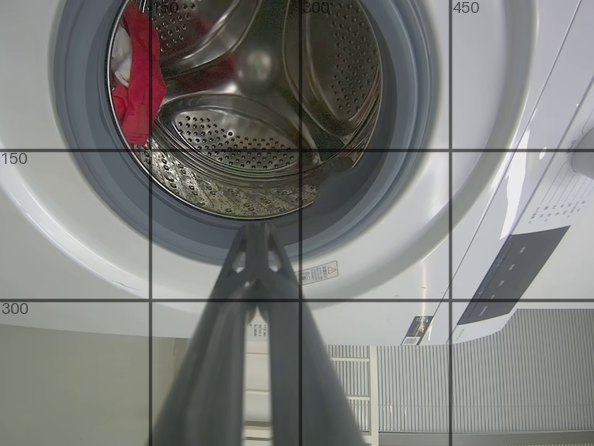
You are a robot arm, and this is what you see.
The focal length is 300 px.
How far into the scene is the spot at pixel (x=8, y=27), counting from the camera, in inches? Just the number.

8.5

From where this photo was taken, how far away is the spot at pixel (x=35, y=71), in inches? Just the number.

9.4

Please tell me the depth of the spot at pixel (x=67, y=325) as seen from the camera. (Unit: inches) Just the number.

16.3

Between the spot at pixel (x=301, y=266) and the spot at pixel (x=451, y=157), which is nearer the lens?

spot at pixel (x=451, y=157)

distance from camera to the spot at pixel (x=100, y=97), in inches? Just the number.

12.3

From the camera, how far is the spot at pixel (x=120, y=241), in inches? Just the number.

13.8

